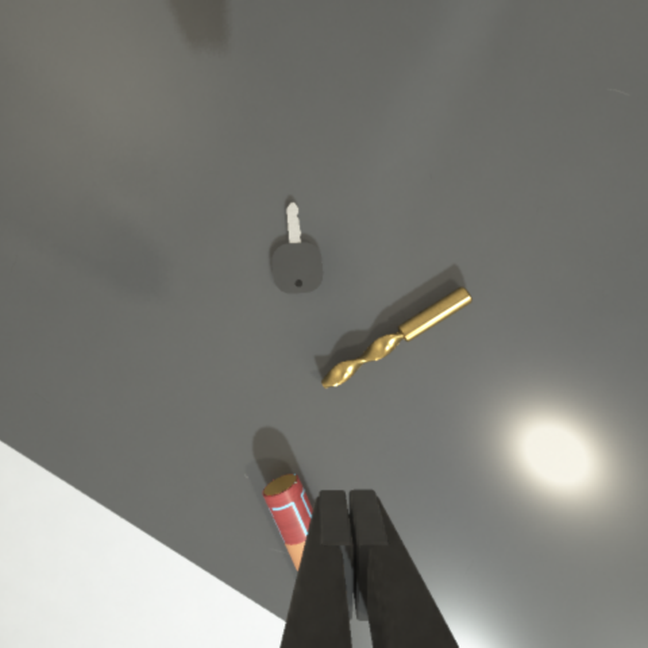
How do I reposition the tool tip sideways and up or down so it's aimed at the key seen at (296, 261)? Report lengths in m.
0.018 m left, then 0.074 m up

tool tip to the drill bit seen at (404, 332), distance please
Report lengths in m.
0.121 m

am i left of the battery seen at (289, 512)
nope

